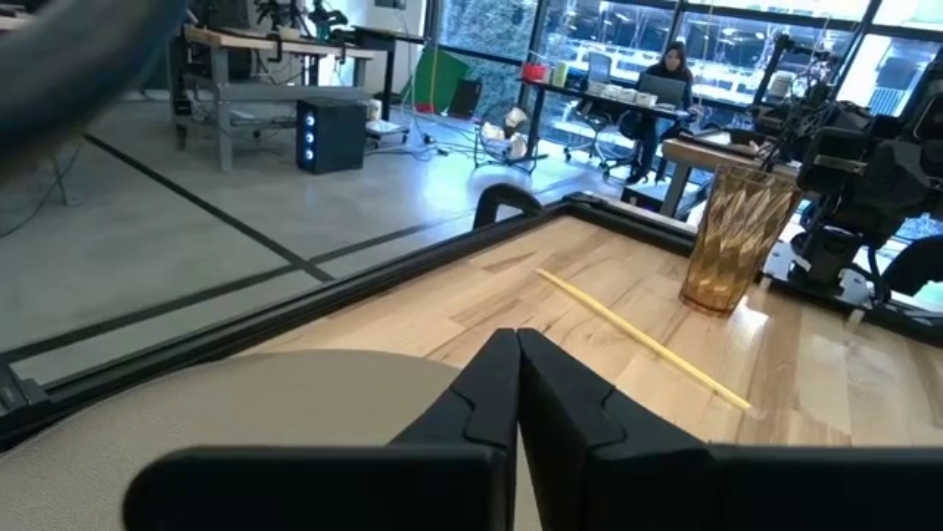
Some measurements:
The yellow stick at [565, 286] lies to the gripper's right.
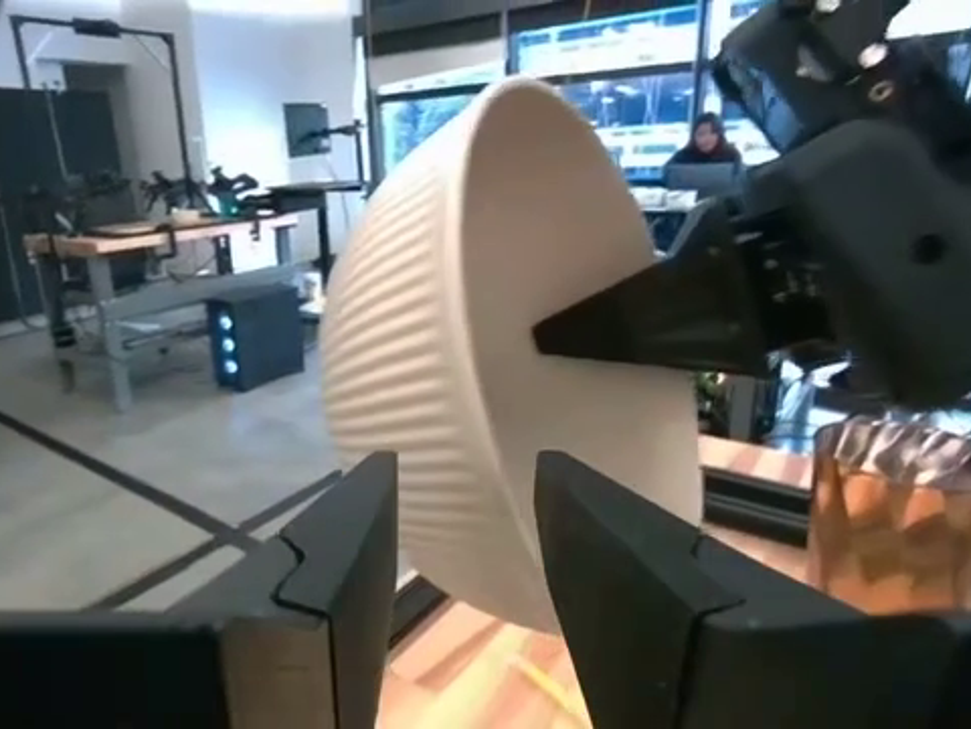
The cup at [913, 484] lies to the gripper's right.
